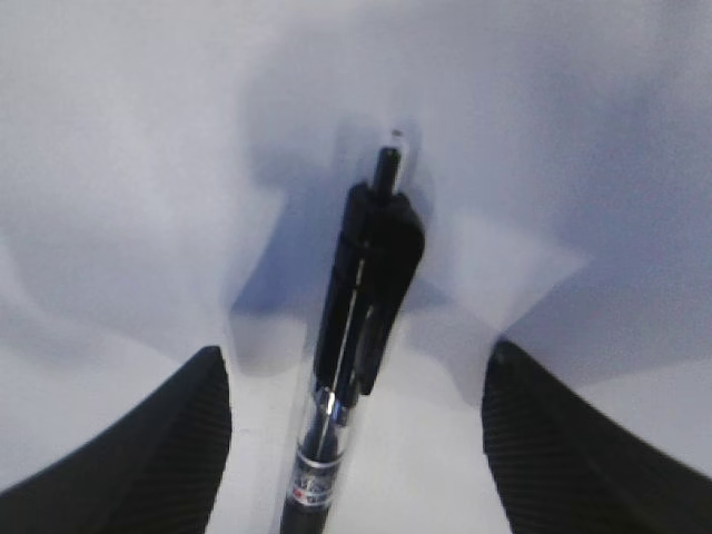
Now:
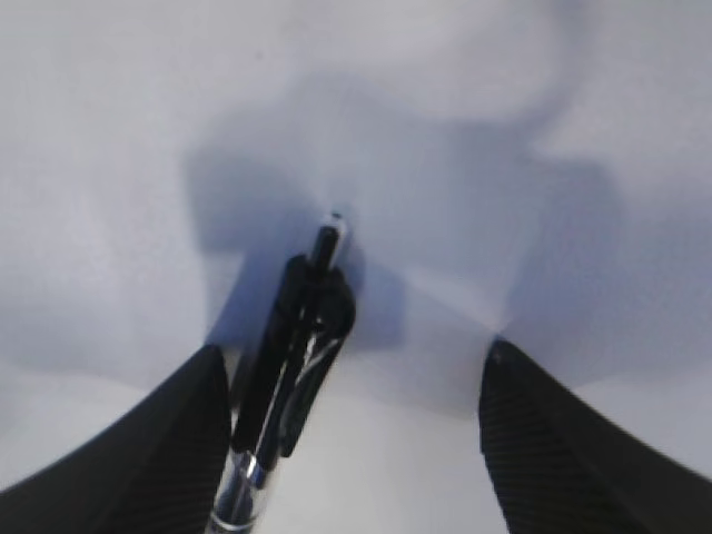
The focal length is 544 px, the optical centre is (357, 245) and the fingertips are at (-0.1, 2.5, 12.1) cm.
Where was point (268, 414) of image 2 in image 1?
[342, 350]
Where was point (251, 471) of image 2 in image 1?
[331, 408]
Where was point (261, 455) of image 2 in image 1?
[340, 392]
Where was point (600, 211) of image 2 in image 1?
out of view
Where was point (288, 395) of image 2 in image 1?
[360, 330]
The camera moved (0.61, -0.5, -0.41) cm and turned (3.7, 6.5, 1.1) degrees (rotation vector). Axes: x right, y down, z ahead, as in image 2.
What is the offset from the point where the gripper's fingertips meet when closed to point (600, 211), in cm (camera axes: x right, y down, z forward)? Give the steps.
Same point in image 1: out of view, so can't triangulate
Depth by eye ~ 10.3 cm
Right of the camera = (x - centre x) * depth / focal length = (600 - 357) * 10.3 / 544 = 4.6 cm
Down from the camera = (y - centre y) * depth / focal length = (211 - 245) * 10.3 / 544 = -0.6 cm
Offset = (right, down, depth) - fingertips = (4.6, -0.6, 10.3) - (-0.1, 2.5, 12.1) = (4.7, -3.1, -1.8) cm
Is that point where the fingertips would close? no
